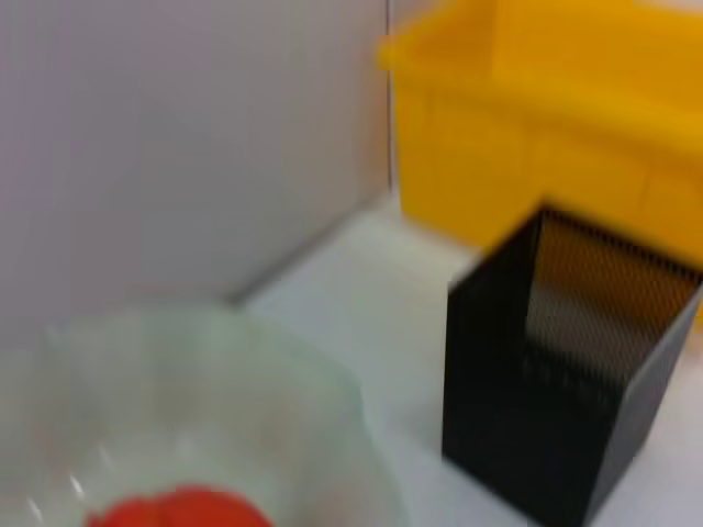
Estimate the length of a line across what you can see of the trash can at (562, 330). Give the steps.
Actual span ≈ 12.7 cm
Endpoints: (493, 490), (607, 230)
Span in the image = √((607 - 493)² + (490 - 230)²) = 284 px
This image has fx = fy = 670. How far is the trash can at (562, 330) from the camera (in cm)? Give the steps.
Depth = focal length × actual span / span in the image = 670 × 12.7 / 284 = 30.0 cm
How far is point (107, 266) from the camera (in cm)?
33.2
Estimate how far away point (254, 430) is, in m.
0.325
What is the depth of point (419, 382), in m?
0.361
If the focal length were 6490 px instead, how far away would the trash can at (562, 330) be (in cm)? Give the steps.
Depth = focal length × actual span / span in the image = 6490 × 12.7 / 284 = 290.2 cm
